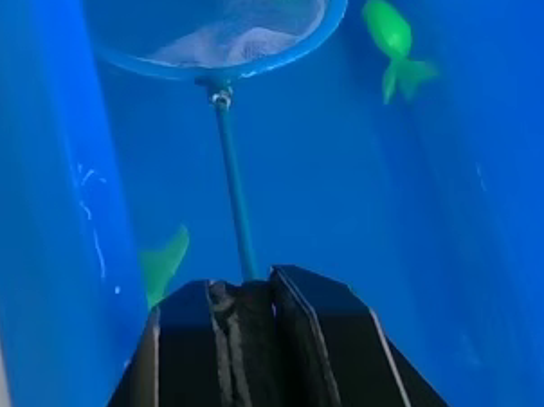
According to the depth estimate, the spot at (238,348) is 7 centimeters from the camera.
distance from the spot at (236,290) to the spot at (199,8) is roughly 12 centimeters
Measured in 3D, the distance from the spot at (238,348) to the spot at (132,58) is 11 centimeters.
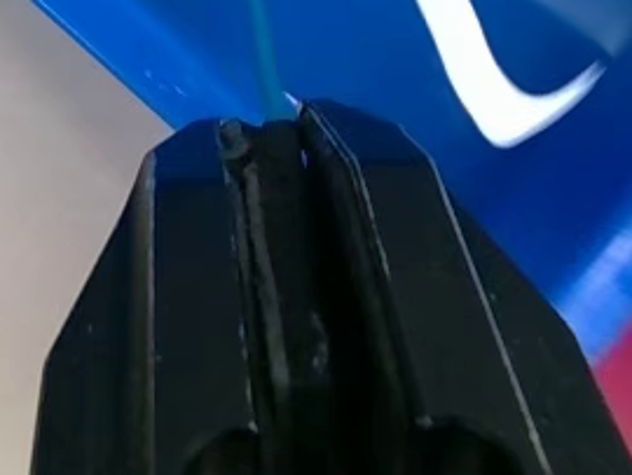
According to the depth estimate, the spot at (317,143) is 8 centimeters from the camera.
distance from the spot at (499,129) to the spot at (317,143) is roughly 10 centimeters
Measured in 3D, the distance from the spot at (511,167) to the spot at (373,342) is 12 centimeters.
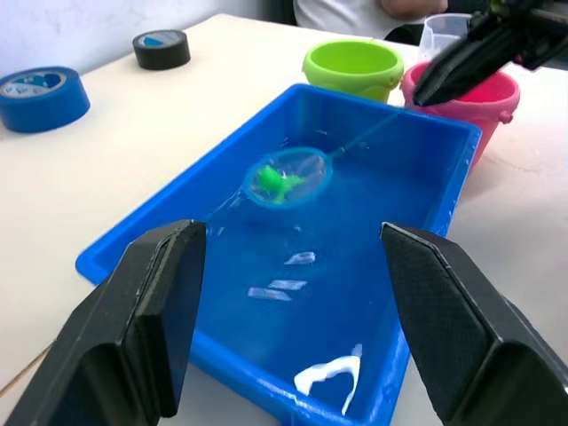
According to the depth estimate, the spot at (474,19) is 25 centimeters from the camera.
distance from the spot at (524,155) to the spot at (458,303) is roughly 43 centimeters
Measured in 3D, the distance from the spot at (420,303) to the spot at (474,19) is 26 centimeters.
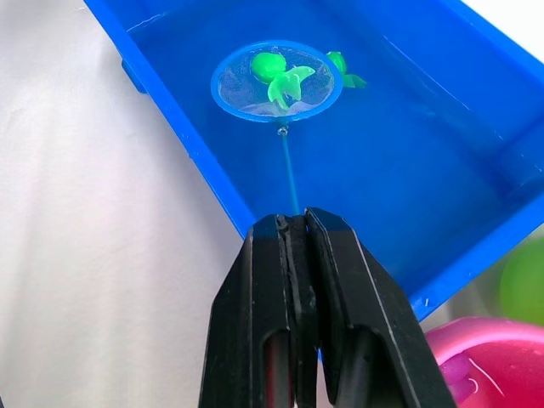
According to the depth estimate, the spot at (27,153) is 25 centimeters from the camera.
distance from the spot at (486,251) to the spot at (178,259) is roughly 17 centimeters
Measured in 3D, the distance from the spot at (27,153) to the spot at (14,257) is 8 centimeters.
